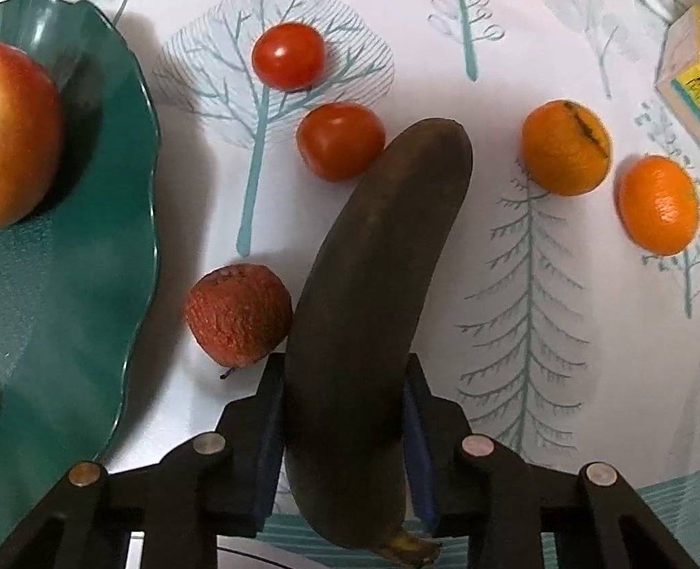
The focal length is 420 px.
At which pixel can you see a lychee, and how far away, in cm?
[239, 314], 10.7 cm

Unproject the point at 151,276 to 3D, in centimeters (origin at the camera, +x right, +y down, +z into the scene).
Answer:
(-5.5, -0.2, 10.6)

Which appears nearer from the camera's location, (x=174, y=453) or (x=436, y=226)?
(x=174, y=453)

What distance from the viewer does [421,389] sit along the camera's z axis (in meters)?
0.101

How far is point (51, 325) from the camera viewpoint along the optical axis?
115 millimetres

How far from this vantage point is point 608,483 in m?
0.064

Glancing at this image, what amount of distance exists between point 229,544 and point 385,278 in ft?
0.352

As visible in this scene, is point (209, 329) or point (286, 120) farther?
point (286, 120)

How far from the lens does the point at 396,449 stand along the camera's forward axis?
0.106 metres

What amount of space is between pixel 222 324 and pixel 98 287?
4.6cm

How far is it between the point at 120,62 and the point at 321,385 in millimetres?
124

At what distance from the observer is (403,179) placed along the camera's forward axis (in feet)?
0.360

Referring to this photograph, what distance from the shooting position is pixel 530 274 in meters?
0.154

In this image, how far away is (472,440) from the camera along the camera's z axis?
0.079 meters

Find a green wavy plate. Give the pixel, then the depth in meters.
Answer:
[54,290], 0.117 meters

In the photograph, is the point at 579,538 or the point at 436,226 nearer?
the point at 579,538

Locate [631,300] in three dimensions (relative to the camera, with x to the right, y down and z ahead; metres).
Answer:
(0.132, 0.009, 0.162)

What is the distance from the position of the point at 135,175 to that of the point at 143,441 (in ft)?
0.286

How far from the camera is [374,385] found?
10.2 cm
